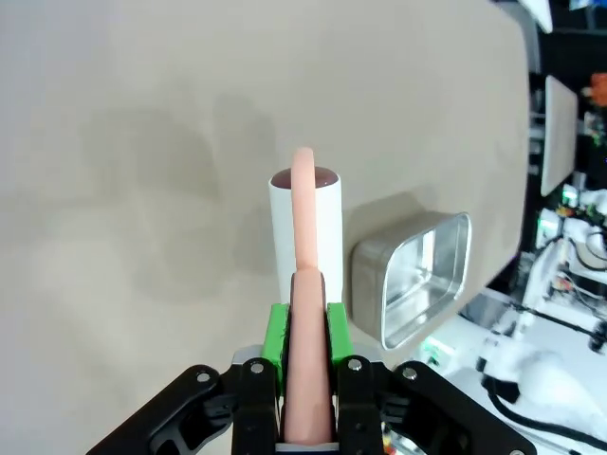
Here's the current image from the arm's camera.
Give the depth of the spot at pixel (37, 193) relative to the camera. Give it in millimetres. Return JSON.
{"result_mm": 166}
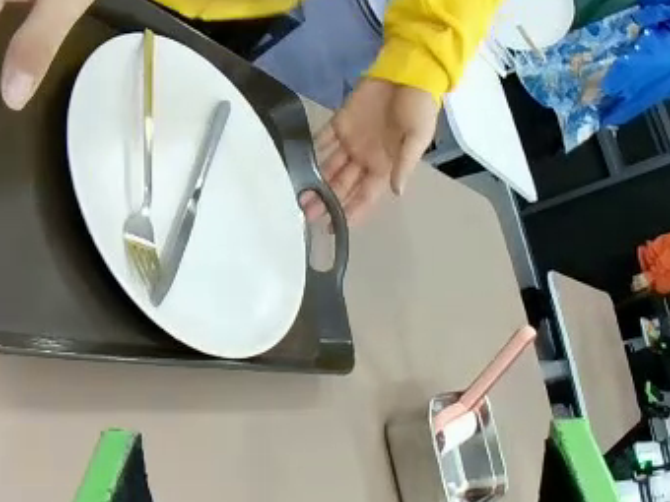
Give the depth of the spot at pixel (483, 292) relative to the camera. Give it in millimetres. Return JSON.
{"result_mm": 1098}
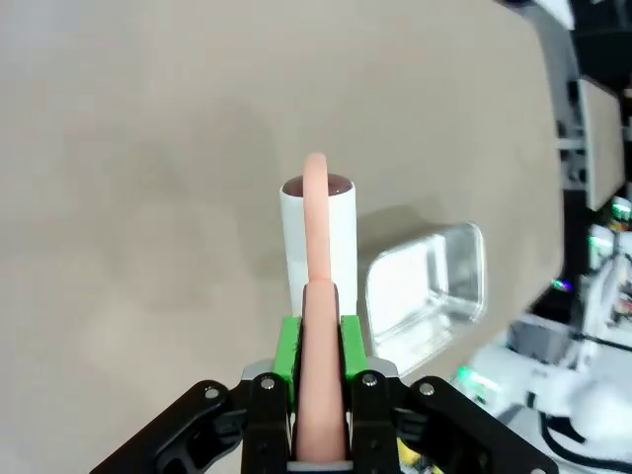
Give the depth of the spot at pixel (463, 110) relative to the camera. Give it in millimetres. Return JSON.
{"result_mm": 448}
